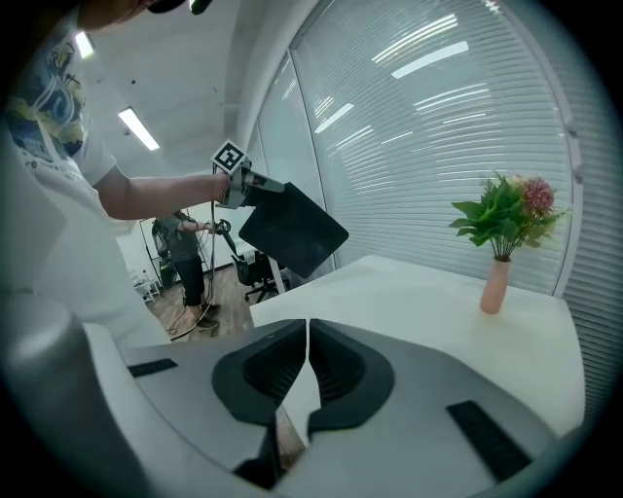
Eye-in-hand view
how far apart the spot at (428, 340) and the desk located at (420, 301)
14.0 cm
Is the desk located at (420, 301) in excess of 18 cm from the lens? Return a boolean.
True
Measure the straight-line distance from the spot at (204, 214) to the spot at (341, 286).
417.2 cm
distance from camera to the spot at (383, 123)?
47.3 cm
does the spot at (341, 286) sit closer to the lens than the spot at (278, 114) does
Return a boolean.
True
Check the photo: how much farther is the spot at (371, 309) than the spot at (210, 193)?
5.5 cm
